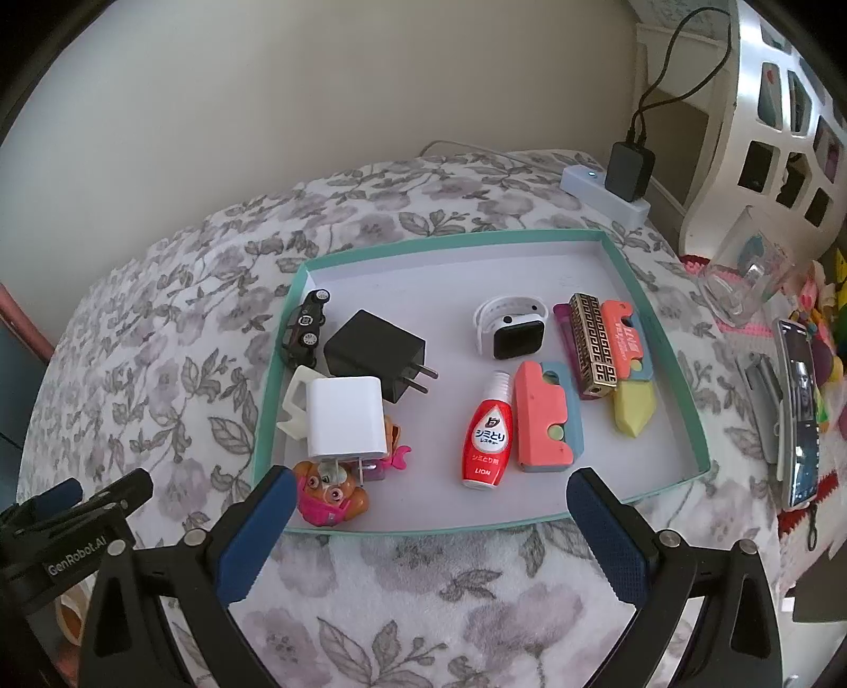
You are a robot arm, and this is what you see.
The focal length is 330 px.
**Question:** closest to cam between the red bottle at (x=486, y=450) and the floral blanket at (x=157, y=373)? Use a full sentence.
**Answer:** In the comparison between the red bottle at (x=486, y=450) and the floral blanket at (x=157, y=373), the closer to the camera is the red bottle.

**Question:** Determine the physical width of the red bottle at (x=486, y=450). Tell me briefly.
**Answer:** The width of the red bottle at (x=486, y=450) is 2.6 centimetres.

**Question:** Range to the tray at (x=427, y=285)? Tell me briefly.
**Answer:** The tray at (x=427, y=285) sits 28.1 centimetres from the camera.

